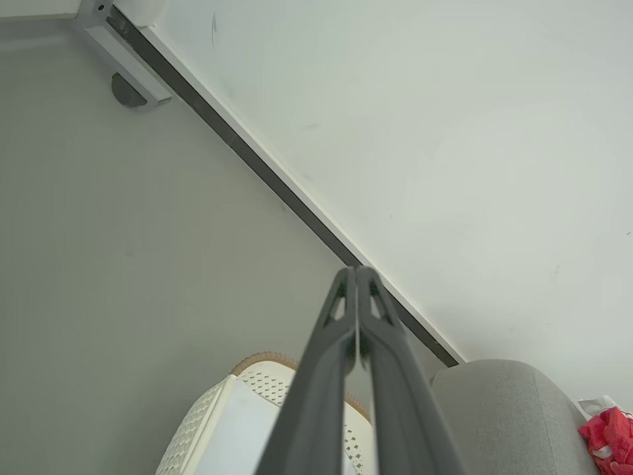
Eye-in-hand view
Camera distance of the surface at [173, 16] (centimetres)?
69.3
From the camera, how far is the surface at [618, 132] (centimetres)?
53.7
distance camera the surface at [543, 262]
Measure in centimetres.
71.6
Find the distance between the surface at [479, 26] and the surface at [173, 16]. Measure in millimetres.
599
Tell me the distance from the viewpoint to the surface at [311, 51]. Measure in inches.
25.3
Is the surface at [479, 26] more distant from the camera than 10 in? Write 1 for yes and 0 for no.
1
